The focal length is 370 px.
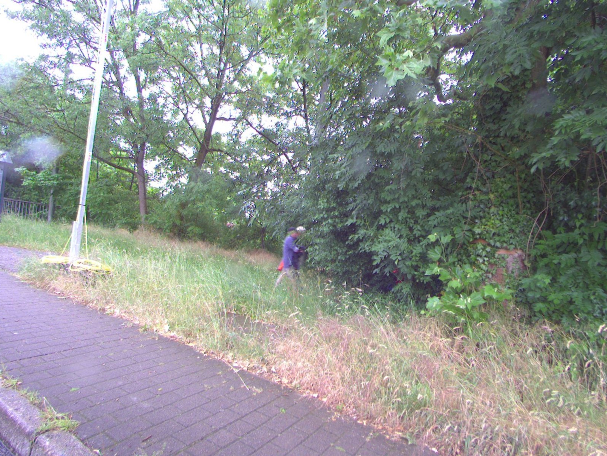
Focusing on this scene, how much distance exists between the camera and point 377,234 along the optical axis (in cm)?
467

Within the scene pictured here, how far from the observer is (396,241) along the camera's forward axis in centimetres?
432

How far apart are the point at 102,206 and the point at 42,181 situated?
258 centimetres

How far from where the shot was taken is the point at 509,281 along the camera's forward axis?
4.00 m

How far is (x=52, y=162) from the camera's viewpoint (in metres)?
18.4

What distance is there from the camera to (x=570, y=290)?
3.66 m

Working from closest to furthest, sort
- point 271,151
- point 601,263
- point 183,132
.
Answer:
point 601,263 < point 183,132 < point 271,151

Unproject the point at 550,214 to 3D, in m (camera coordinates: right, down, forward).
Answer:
(3.00, -0.15, 4.43)

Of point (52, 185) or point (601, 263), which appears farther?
point (52, 185)

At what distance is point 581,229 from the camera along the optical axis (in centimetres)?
360

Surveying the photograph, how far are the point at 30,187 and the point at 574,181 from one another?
20.1 metres

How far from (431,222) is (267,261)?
10.4 m

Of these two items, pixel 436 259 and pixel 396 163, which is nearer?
pixel 436 259

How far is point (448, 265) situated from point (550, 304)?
3.47 feet

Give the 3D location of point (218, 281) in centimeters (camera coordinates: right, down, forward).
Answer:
(-151, 92, 675)

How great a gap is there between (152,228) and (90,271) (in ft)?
33.6

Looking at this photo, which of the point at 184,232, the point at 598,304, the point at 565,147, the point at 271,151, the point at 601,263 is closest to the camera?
the point at 565,147

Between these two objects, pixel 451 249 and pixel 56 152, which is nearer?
pixel 451 249

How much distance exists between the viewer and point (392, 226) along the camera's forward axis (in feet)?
14.8

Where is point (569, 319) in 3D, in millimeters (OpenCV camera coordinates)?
(2624, 870, 3569)

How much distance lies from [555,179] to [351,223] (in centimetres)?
234

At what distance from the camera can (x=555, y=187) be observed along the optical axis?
13.8 ft

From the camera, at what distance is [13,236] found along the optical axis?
11.3 meters
